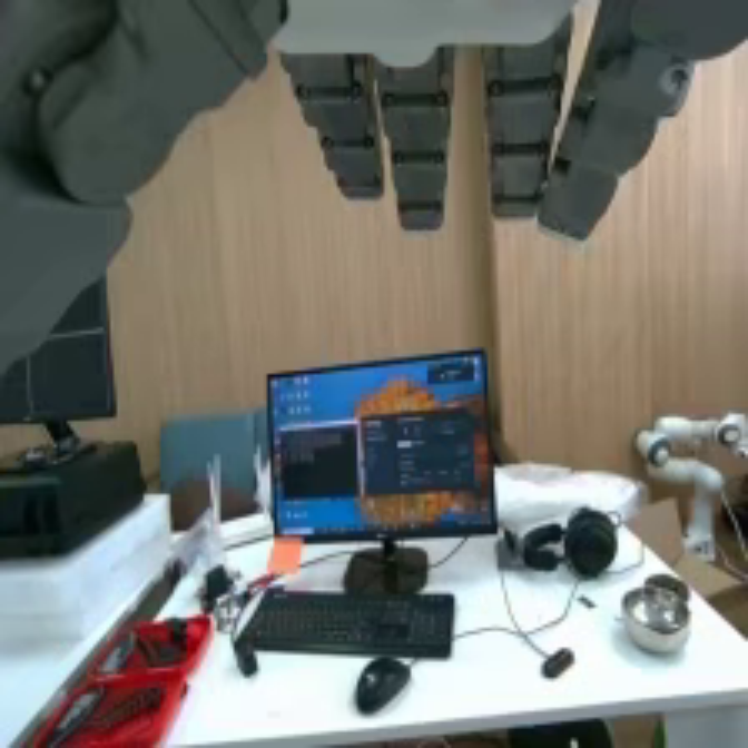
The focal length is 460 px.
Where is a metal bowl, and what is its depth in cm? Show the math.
Position in the image: (656, 619)
Edge pixels: (626, 621), (689, 621)
Apparent size = 689 − 626 = 63 px
Real size ≈ 10.5 cm
Depth = focal length × real size / apparent size = 460 × 10.5 / 63 = 76.7 cm
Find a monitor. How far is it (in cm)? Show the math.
Position in the image: (389, 452)
Edge pixels: (275, 482), (492, 466)
Apparent size = √((492 − 275)² + (482 − 466)²) = 218 px
Real size ≈ 53.2 cm
Depth = focal length × real size / apparent size = 460 × 53.2 / 218 = 112.3 cm
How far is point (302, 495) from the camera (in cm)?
114.3
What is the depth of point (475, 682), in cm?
79.2
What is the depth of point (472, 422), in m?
1.07
